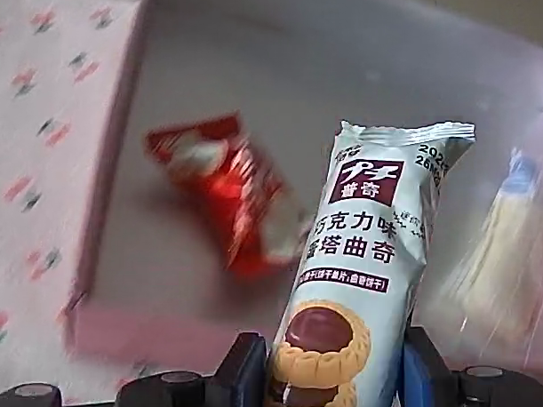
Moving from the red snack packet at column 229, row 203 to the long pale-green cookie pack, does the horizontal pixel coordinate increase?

yes

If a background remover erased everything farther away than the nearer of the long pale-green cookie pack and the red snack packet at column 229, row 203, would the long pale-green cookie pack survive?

yes

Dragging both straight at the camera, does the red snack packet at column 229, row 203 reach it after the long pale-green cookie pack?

yes

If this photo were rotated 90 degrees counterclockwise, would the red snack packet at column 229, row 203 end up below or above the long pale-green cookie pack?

below

